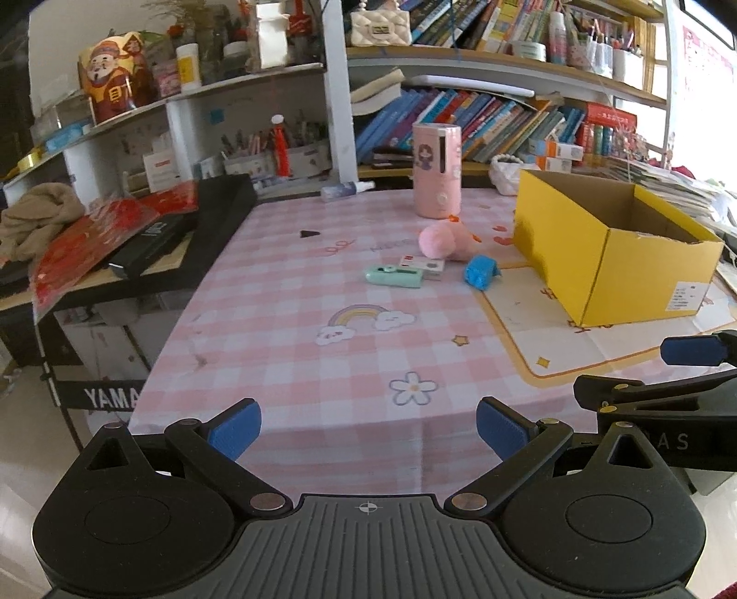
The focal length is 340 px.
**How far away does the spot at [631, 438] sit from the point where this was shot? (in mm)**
About 69 millimeters.

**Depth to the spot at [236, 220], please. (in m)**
About 0.625 meters.

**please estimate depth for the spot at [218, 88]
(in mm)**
About 660 millimeters.

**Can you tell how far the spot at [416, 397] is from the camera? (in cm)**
About 27.8 centimeters.

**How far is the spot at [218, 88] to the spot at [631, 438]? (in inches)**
About 37.8 inches.

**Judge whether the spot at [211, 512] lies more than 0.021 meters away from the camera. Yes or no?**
Yes.

